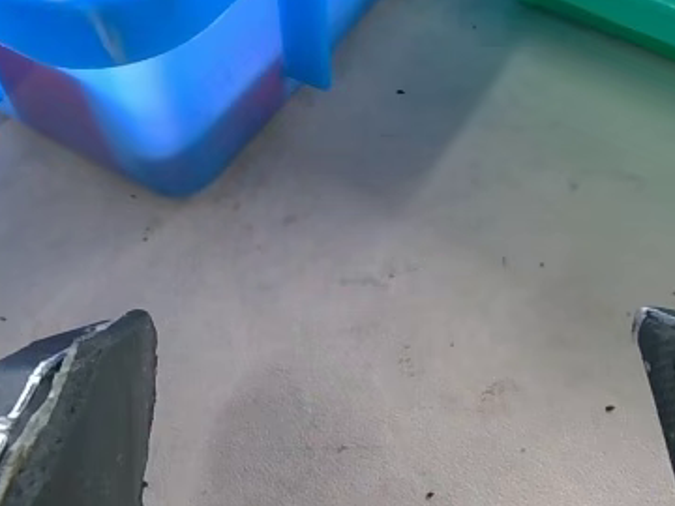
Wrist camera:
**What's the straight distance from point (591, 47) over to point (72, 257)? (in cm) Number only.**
13.7

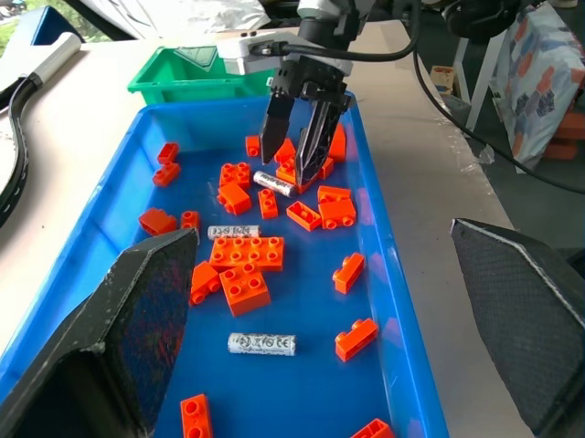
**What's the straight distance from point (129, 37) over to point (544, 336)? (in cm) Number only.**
102.9

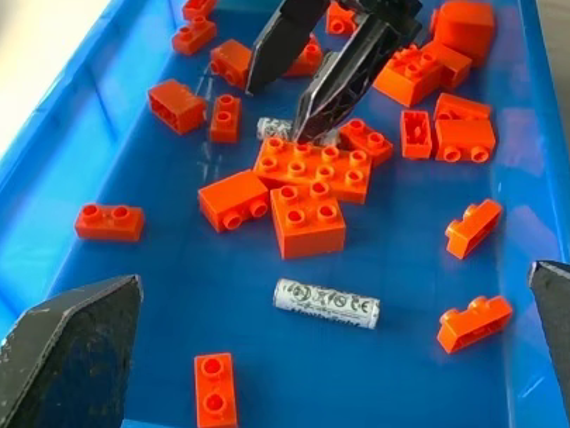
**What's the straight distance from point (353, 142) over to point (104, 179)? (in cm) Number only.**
13.0

